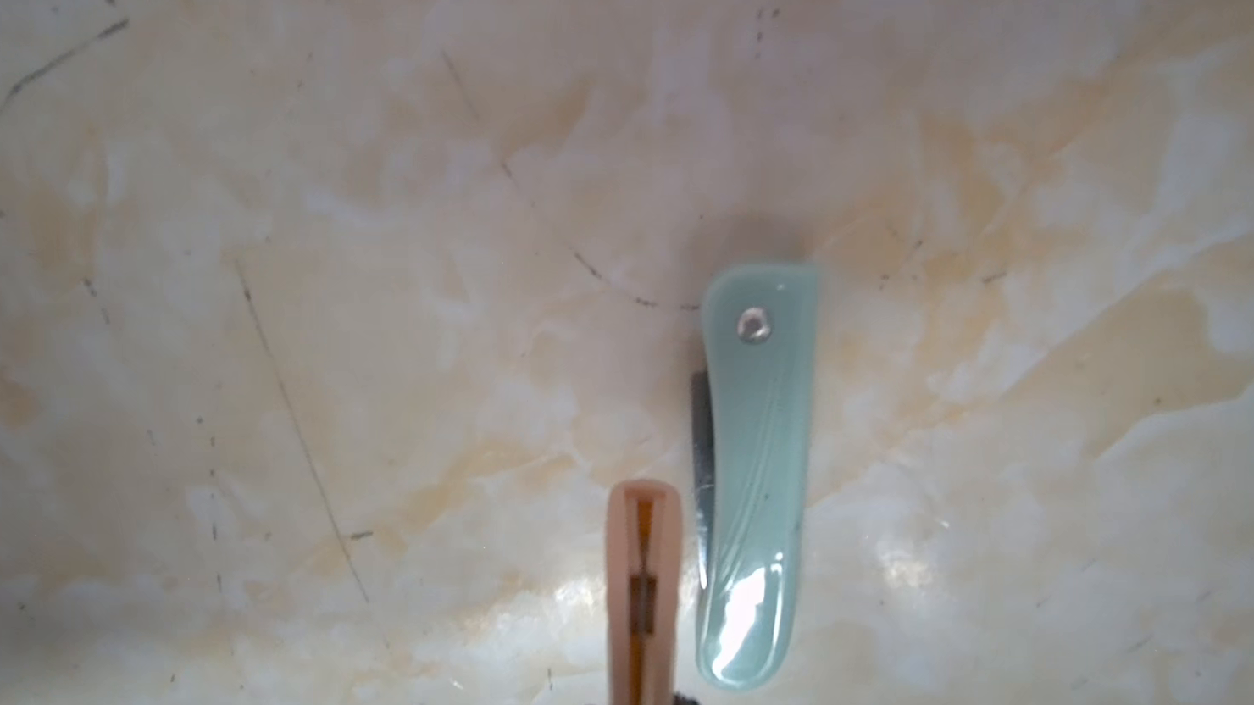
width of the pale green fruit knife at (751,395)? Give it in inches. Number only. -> 0.9
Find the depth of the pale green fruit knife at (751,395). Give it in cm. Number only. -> 11.3
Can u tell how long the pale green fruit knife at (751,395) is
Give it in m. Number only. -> 0.093
